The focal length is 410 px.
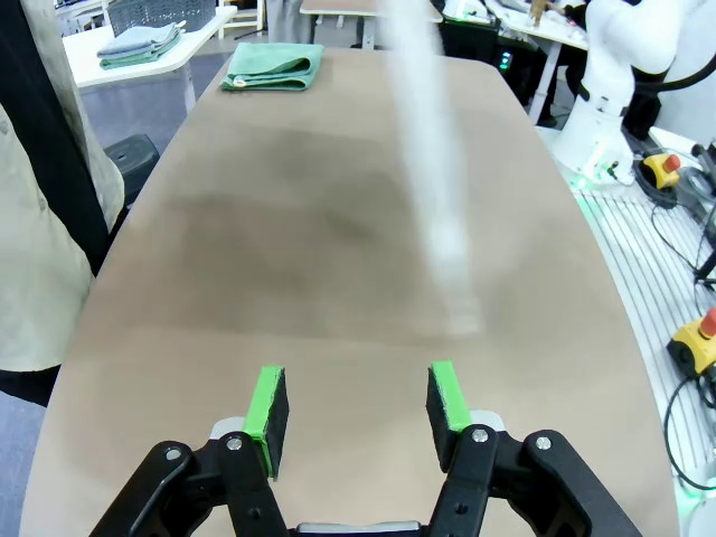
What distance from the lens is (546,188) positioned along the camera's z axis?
1.724ft

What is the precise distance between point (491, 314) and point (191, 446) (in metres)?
0.301

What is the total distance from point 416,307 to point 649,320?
47.7 cm

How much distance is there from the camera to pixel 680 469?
393 millimetres

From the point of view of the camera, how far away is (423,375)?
34.3cm

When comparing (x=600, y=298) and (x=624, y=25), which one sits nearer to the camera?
(x=600, y=298)

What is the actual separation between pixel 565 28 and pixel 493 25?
1.313ft

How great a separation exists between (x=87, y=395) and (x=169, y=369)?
88 millimetres

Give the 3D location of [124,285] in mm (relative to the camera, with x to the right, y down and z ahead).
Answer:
(-247, 11, 385)

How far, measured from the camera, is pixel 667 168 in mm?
760

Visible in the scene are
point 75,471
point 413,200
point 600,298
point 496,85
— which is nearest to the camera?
point 75,471

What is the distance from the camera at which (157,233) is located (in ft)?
1.424

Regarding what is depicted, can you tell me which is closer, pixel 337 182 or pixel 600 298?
pixel 600 298

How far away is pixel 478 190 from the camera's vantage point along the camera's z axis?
1.669ft

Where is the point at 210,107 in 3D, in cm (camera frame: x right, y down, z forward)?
(-25.0, -28.8, 62.6)

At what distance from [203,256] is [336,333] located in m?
0.171

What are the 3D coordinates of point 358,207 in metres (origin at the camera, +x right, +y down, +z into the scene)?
(0.002, -0.080, 0.473)

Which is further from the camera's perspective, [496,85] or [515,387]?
[496,85]

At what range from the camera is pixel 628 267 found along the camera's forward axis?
2.084 feet

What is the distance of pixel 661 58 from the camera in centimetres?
50.6

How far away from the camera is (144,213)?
1.496 feet

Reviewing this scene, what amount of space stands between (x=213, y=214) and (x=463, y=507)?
1.451 feet

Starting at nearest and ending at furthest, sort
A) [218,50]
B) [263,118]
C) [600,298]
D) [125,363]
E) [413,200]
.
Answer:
[125,363], [600,298], [413,200], [263,118], [218,50]
